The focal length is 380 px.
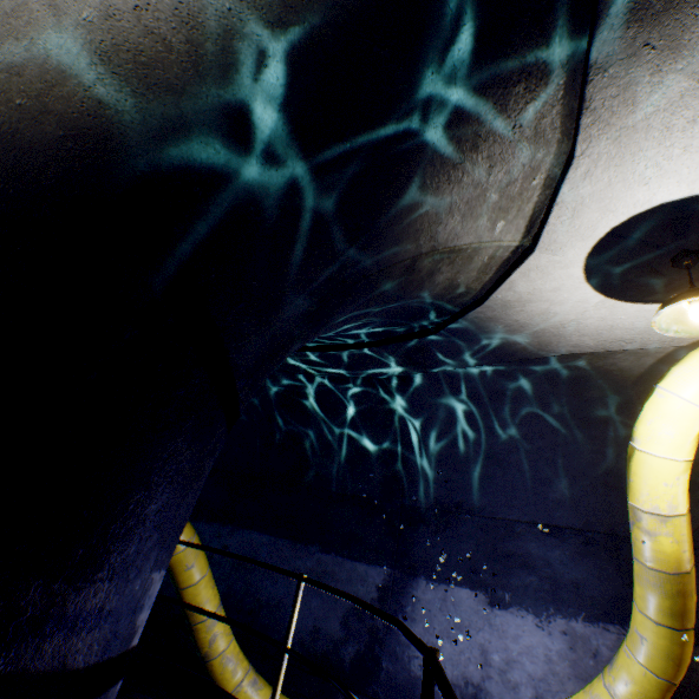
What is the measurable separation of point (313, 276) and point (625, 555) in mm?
4765

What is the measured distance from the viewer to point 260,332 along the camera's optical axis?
2.17 meters

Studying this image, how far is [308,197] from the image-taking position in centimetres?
194

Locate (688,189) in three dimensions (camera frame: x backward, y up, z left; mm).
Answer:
(-2103, 922, -1954)

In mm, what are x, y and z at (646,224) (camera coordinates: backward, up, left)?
(-2366, 804, -1914)

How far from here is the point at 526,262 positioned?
289 cm

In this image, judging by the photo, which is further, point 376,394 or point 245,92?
point 376,394

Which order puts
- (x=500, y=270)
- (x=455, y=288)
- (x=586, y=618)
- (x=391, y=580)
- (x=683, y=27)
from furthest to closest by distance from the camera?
1. (x=391, y=580)
2. (x=586, y=618)
3. (x=455, y=288)
4. (x=500, y=270)
5. (x=683, y=27)

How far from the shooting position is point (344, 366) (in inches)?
216

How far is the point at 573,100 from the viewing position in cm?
192

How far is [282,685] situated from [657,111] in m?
7.69

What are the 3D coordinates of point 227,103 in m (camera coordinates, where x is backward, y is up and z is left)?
(-1.59, 1.04, 0.51)

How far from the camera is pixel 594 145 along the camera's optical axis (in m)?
2.01

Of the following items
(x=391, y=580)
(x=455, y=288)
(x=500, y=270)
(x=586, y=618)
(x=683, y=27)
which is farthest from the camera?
(x=391, y=580)

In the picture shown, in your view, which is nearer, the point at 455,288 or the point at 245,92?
the point at 245,92

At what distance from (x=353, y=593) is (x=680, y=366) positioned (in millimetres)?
5443

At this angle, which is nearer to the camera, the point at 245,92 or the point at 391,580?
the point at 245,92

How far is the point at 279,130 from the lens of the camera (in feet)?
5.63

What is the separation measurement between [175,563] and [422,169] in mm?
4807

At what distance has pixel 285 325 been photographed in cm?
236

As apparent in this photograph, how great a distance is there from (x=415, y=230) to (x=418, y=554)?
5161 mm

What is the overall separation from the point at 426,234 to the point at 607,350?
8.11ft

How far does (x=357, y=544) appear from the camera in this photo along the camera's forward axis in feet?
20.7
